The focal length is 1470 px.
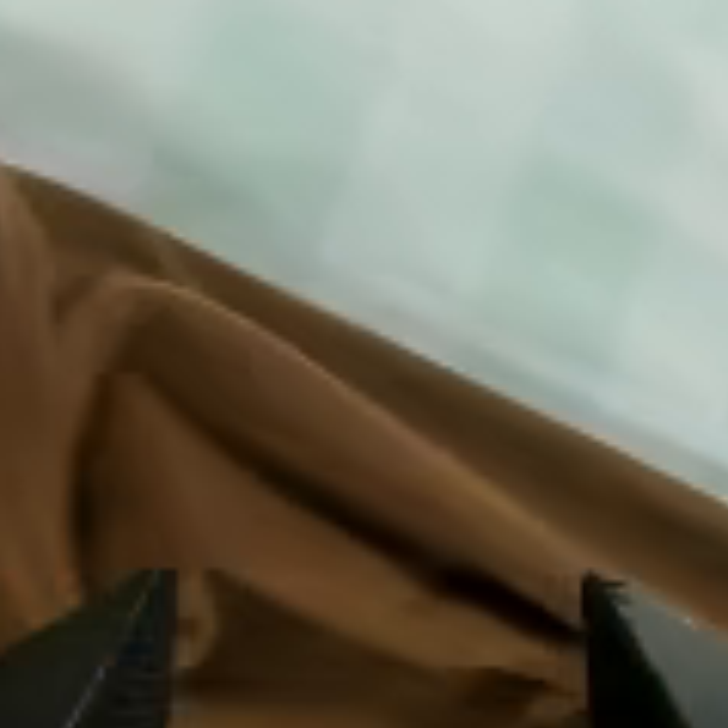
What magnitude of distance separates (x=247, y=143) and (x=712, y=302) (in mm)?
126

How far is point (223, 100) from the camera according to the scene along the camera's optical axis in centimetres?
28.5

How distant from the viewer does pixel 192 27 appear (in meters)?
0.28

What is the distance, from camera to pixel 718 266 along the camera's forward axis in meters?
0.35

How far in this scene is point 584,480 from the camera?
13.01 inches

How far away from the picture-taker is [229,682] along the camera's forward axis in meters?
0.28

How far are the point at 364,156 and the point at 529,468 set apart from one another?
0.255 ft

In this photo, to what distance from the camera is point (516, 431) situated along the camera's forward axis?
12.63 inches

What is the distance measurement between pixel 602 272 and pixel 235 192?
0.09m

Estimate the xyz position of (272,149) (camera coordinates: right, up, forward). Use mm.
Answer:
(-18, 42, 292)

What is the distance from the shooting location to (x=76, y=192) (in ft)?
0.89

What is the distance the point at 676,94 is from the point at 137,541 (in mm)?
164

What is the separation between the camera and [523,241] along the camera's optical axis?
12.69 inches

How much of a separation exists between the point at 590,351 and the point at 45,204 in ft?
0.43

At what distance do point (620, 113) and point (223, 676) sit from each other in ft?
0.50

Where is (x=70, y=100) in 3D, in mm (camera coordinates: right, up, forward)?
(-53, 48, 271)

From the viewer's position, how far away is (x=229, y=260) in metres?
0.29

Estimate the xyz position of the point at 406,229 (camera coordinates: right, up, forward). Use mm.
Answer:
(9, 28, 309)
